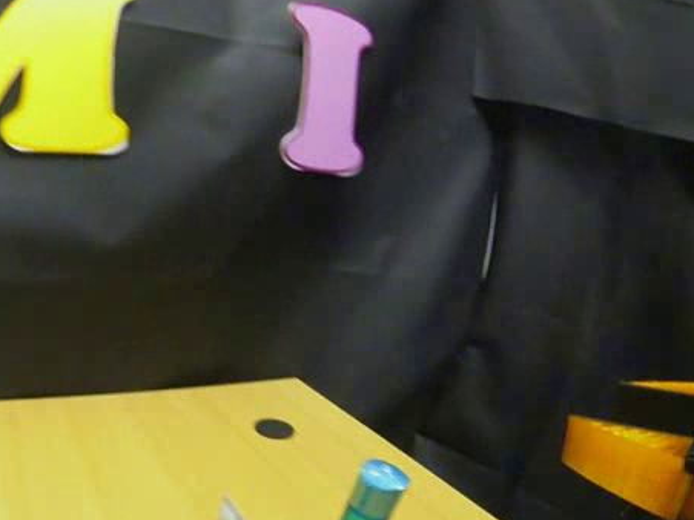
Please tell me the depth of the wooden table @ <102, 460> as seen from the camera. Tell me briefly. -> It's roughly 15.3 in from the lens.
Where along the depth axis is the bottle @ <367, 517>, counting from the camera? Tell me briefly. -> The camera is 11.0 in from the bottle @ <367, 517>.
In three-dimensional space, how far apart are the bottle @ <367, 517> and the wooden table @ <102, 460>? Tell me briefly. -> Roughly 11.0 in.
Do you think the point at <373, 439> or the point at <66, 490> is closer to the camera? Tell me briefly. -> The point at <66, 490> is nearer.
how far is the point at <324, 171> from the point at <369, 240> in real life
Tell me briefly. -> Approximately 5.7 in.
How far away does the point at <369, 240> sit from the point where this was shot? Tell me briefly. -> It's roughly 29.8 in from the lens.
